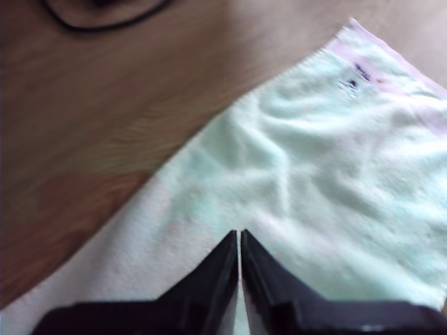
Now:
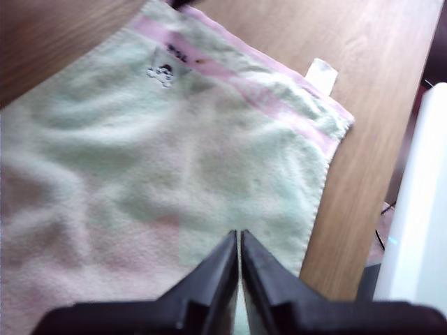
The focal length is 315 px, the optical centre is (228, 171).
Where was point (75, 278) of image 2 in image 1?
[279, 224]
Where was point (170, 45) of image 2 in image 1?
[357, 65]
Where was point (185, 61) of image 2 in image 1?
[368, 79]
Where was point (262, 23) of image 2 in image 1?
[436, 57]
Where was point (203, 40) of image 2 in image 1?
[384, 64]
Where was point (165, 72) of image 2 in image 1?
[350, 86]
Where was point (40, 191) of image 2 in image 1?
[263, 157]
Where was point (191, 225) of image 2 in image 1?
[365, 210]
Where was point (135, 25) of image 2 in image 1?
[332, 47]
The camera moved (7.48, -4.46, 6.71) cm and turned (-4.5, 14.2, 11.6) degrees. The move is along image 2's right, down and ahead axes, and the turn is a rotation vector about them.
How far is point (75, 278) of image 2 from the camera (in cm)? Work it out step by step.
Match in image 1: (279, 224)
Lens distortion: small
With the camera's turn undone = (279, 224) rotated by (4.5, -14.2, -11.6) degrees = (208, 195)
Disparity in x = 208 - 75 = 133 px
Pixels from centre = 208 - 228 = -20 px
Depth = (focal length * move right - pixels from centre * move ahead) / disparity = (315 * 7.48 - (-20) * 6.71) / 133 = (2356.2 - (-134.2)) / 133 = 2490.4 / 133 = 18.7 cm
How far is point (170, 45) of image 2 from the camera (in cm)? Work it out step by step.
Match in image 1: (357, 65)
Lens distortion: small
With the camera's turn undone = (357, 65) rotated by (4.5, -14.2, -11.6) degrees = (251, 28)
Disparity in x = 251 - 170 = 81 px
Pixels from centre = 251 - 228 = 23 px
Depth = (focal length * move right - pixels from centre * move ahead) / disparity = (315 * 7.48 - 23 * 6.71) / 81 = (2356.2 - 154.33) / 81 = 2201.87 / 81 = 27.2 cm
